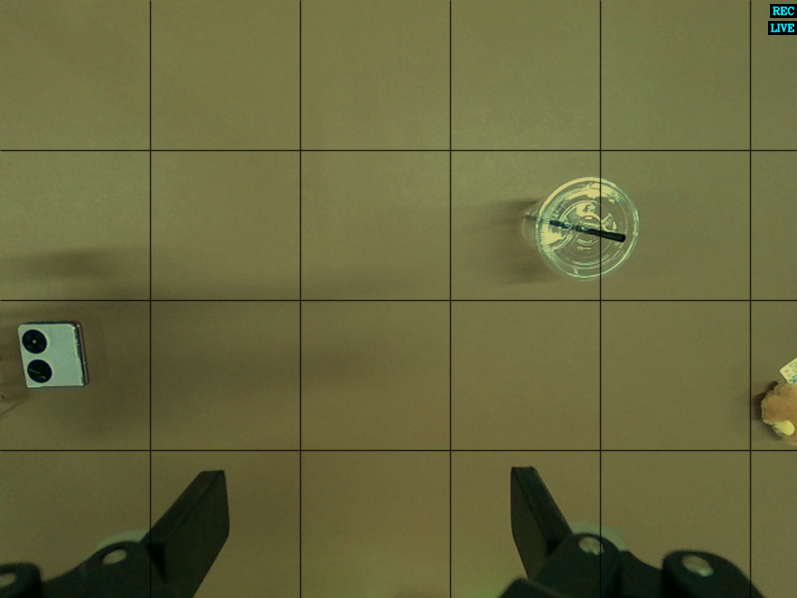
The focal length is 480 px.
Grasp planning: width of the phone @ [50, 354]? Around 0.079 m
